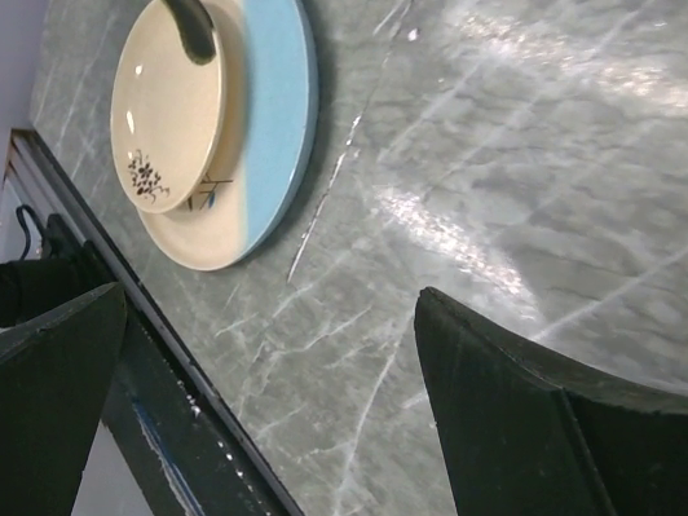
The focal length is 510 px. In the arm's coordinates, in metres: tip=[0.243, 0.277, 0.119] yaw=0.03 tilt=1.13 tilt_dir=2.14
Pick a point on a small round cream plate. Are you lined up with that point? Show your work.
Small round cream plate: pixel (168, 86)
Spot straight below the gripper: (457, 280)
Gap right in the image ≈ -0.214 m
Gap up in the image ≈ 0.129 m
Image right, in the arm's axes = (cos(yaw), sin(yaw)) = (cos(0.03), sin(0.03)) = (1.000, 0.030)
Image up, in the arm's axes = (-sin(yaw), cos(yaw)) = (-0.030, 1.000)
Move = gap right × image right + gap up × image up = -0.214 × (1.000, 0.030) + 0.129 × (-0.030, 1.000) = (-0.218, 0.123) m
Goal = tip + move = (0.243, 0.277) + (-0.218, 0.123) = (0.025, 0.400) m
Distance to move = √((-0.218)² + 0.123²) = 0.250 m
Lined up (within 0.02 m)? 0.250 ≥ 0.02, so no
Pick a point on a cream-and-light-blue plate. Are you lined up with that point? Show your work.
Cream-and-light-blue plate: pixel (243, 195)
Spot straight below the gripper: (457, 280)
Gap right in the image ≈ -0.137 m
Gap up in the image ≈ 0.045 m
Image right, in the arm's axes = (cos(yaw), sin(yaw)) = (cos(0.03), sin(0.03)) = (1.000, 0.030)
Image up, in the arm's axes = (-sin(yaw), cos(yaw)) = (-0.030, 1.000)
Move = gap right × image right + gap up × image up = -0.137 × (1.000, 0.030) + 0.045 × (-0.030, 1.000) = (-0.138, 0.041) m
Goal = tip + move = (0.243, 0.277) + (-0.138, 0.041) = (0.105, 0.318) m
Distance to move = √((-0.138)² + 0.041²) = 0.144 m
Lined up (within 0.02 m)? 0.144 ≥ 0.02, so no
